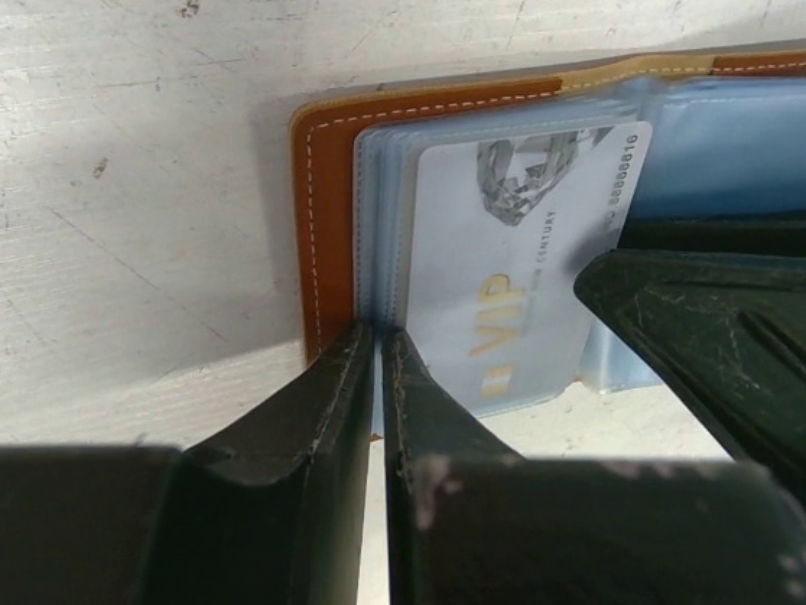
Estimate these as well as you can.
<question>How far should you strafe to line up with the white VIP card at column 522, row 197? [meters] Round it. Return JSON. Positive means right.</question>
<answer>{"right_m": 0.03}</answer>
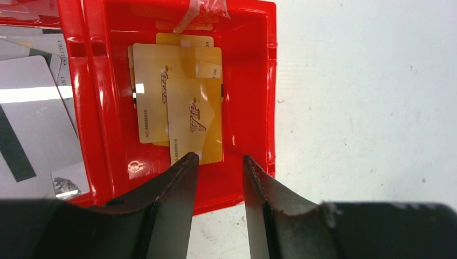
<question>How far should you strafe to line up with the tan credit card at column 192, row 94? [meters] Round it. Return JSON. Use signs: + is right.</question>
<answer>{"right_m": -0.03}</answer>
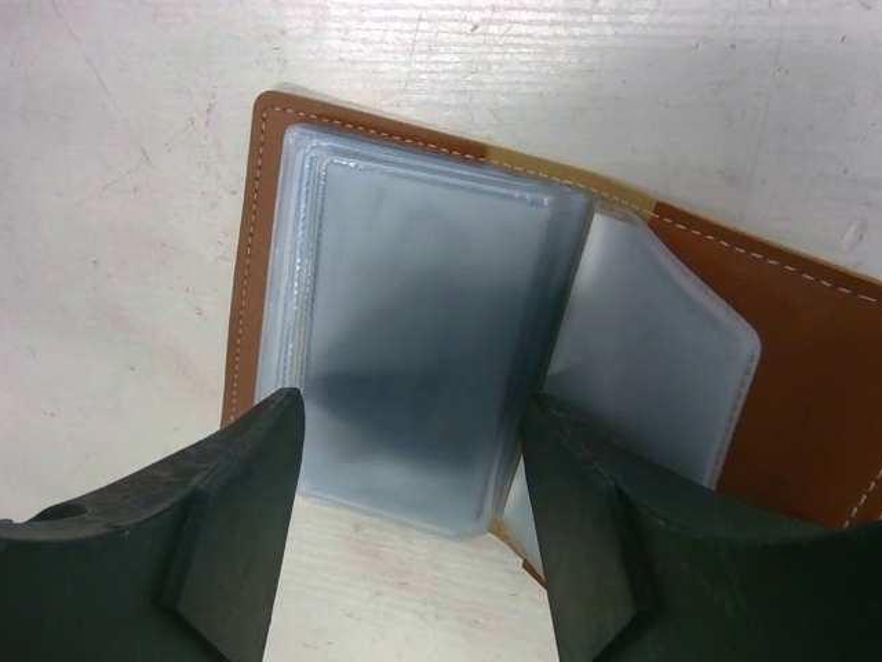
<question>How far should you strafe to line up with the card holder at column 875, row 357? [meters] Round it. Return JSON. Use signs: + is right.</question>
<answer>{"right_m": 0.10}</answer>
